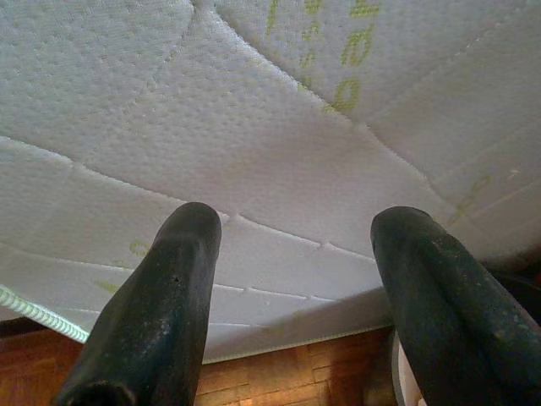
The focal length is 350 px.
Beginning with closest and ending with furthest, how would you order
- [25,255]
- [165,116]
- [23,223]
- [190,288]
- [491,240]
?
[190,288], [165,116], [23,223], [25,255], [491,240]

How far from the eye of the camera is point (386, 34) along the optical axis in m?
0.141

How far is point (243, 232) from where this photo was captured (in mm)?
257

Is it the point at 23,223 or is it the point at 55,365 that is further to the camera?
the point at 55,365

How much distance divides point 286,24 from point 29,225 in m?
0.180

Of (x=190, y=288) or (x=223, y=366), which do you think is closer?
(x=190, y=288)

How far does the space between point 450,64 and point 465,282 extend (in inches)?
5.32

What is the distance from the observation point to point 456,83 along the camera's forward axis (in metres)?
0.172

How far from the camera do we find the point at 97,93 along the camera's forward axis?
13.5 cm

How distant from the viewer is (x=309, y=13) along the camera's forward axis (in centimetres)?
12.8

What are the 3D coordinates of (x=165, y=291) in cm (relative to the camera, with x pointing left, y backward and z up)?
(2.0, -6.2, -1.6)

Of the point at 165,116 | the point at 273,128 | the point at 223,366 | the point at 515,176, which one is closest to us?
the point at 165,116

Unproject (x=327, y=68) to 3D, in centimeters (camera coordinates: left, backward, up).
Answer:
(-2.3, -14.9, 5.8)

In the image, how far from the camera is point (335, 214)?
0.263 metres

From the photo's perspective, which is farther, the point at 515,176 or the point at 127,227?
the point at 515,176

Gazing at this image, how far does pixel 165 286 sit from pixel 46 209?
0.541 feet

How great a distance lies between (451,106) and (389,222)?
0.127 meters

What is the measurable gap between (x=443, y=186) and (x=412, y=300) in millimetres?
213

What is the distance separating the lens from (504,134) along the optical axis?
219 mm

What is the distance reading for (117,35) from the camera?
0.388 ft

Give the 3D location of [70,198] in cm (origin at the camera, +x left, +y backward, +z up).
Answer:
(11.0, -18.5, 0.2)

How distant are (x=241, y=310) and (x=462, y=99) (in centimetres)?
34.9

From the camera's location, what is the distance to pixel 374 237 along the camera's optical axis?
4.06 inches
